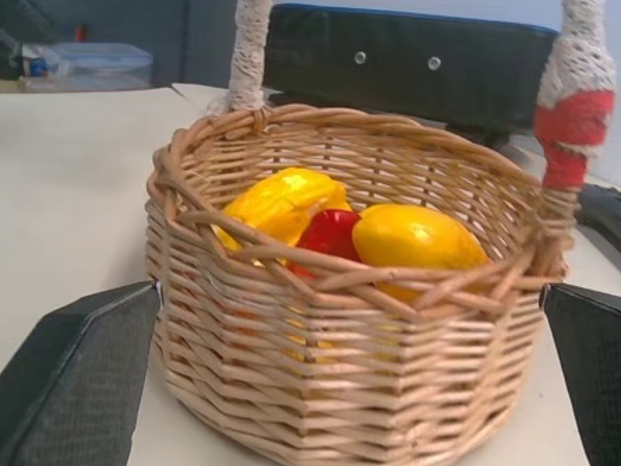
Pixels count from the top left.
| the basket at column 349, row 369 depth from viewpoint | 18.8cm |
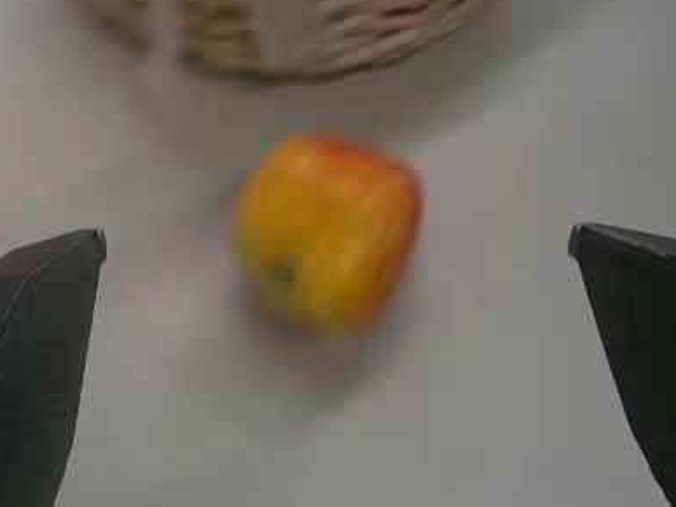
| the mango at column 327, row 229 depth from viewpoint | 17.6cm |
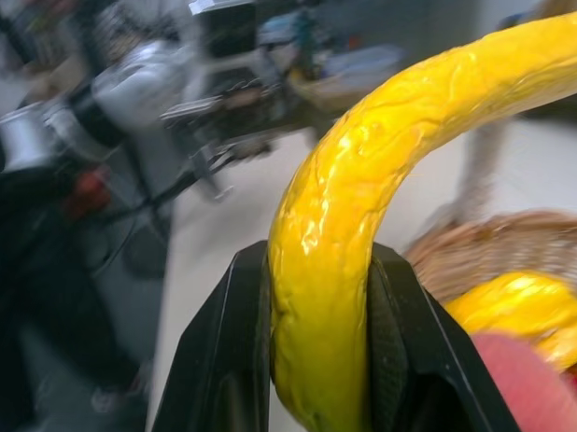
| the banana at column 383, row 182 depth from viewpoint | 7.4cm |
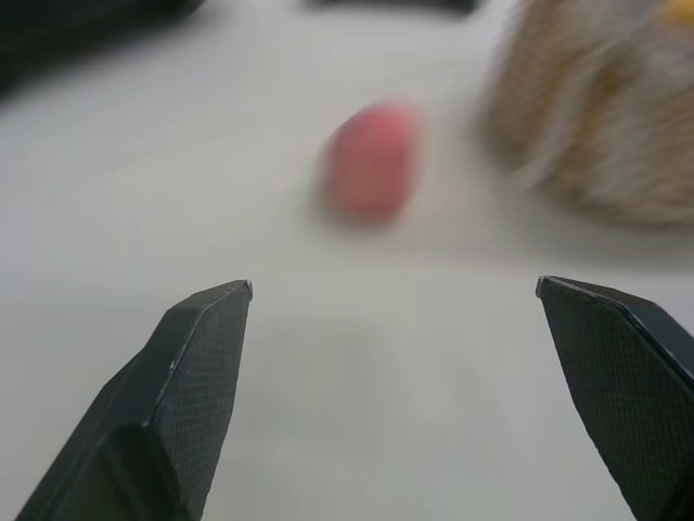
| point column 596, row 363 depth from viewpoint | 7.8cm |
